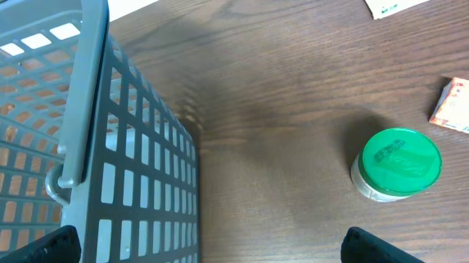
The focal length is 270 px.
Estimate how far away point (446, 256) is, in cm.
28.7
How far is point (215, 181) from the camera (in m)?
0.40
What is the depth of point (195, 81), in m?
0.46
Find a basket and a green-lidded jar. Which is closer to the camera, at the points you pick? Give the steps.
Basket: pixel (72, 153), depth ≈ 12.9 cm
Green-lidded jar: pixel (398, 164), depth ≈ 25.1 cm
Depths: 12.9 < 25.1
Closer: basket
